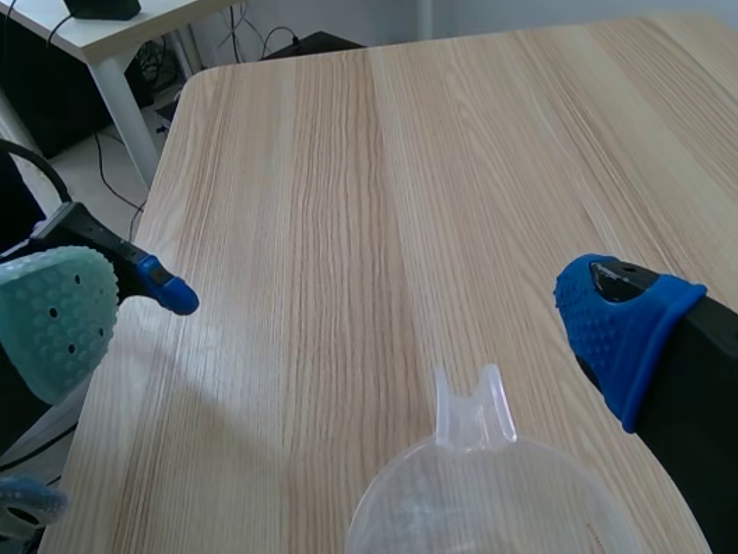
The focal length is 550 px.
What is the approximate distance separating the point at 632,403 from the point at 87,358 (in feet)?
0.326

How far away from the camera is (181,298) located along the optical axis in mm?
264

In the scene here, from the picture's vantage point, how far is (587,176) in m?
0.428

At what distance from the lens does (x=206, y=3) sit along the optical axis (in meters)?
0.717

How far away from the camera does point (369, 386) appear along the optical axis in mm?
322

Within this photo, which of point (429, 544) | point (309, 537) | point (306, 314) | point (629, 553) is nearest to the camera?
point (629, 553)

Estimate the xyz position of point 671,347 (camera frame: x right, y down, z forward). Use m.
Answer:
(0.048, 0.011, 0.084)

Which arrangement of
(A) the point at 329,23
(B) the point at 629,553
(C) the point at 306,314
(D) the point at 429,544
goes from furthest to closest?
(A) the point at 329,23 → (C) the point at 306,314 → (D) the point at 429,544 → (B) the point at 629,553

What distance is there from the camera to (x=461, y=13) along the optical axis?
992mm

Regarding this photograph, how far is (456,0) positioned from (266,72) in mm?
546

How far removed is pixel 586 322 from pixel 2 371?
102 mm

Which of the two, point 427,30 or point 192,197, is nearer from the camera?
point 192,197

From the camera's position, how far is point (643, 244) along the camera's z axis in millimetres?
372

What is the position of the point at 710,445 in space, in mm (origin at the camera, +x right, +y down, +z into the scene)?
(50, 25, 79)

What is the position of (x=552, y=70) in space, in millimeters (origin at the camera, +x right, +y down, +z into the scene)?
(190, -213, 549)

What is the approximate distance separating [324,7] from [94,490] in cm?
125.8

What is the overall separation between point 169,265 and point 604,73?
0.450m

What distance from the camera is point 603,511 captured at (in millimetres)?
181

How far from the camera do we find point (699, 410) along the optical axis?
3.15 inches

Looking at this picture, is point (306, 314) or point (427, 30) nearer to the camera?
point (306, 314)

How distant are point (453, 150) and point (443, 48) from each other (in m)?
0.200

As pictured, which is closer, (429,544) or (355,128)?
(429,544)

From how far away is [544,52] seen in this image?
0.578 m
